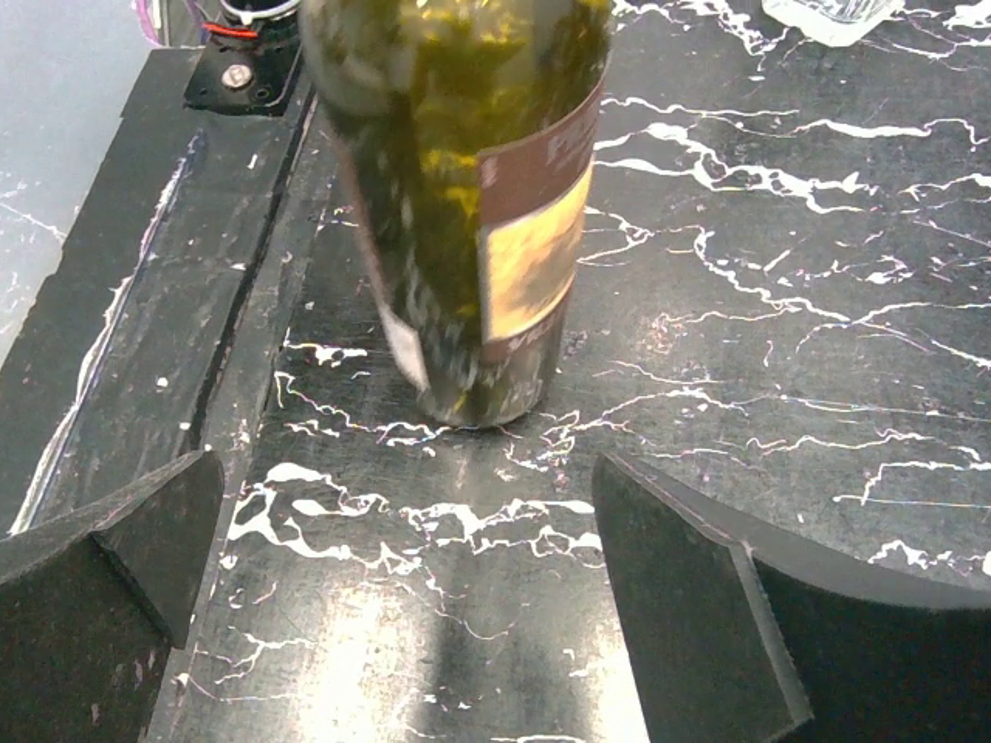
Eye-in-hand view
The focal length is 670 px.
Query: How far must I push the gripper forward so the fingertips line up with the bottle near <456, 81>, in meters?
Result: About 0.062 m.
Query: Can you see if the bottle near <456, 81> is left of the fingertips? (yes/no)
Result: No.
